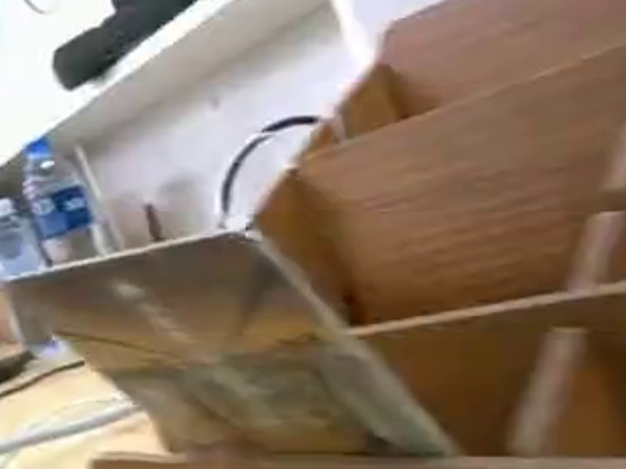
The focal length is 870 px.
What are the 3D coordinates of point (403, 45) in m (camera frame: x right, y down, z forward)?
(0.026, -0.058, 0.270)

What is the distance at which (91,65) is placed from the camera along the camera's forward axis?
76.6 centimetres

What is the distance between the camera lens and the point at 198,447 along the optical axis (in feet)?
0.506

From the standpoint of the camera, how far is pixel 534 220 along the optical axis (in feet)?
0.687

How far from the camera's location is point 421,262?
229mm

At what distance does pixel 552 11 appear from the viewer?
0.242 m

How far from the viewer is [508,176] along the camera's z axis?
209mm

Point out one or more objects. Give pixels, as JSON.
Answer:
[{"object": "card", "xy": [226, 337]}]

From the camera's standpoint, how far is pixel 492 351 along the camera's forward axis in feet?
0.462

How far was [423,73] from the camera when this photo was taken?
0.882ft

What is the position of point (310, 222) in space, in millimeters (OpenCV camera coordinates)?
(-2, -4, 241)

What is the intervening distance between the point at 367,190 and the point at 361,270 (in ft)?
0.075
